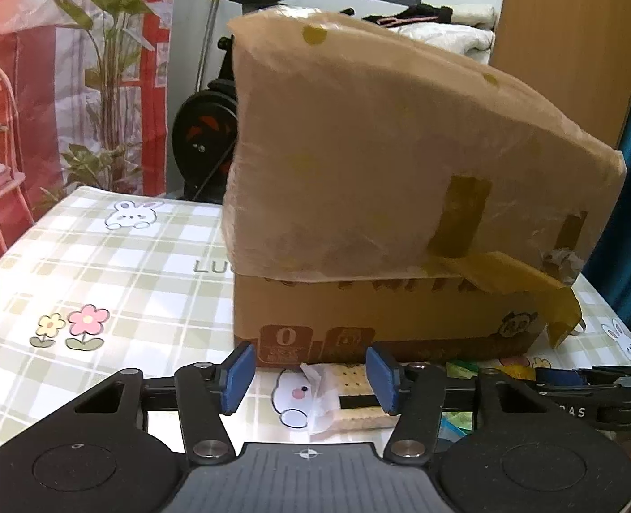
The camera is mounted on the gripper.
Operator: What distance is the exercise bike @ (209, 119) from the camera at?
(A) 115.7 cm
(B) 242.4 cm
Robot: A
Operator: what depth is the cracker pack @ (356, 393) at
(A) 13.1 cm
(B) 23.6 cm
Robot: B
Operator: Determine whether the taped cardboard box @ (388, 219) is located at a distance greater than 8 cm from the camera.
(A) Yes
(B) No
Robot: A
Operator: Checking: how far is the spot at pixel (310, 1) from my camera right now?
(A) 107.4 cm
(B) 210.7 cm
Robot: A
